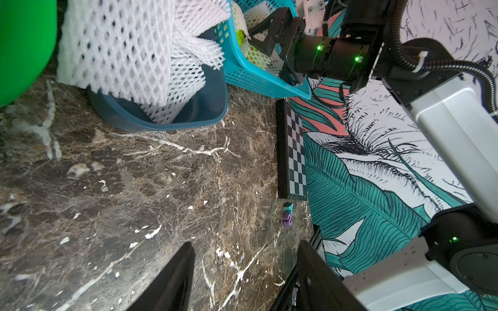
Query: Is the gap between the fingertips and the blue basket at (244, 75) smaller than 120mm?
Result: No.
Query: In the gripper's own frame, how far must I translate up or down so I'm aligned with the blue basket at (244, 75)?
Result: Up 63mm.
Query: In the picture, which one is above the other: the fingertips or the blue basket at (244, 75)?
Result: The blue basket at (244, 75).
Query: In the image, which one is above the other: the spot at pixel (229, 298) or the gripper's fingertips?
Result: The gripper's fingertips.
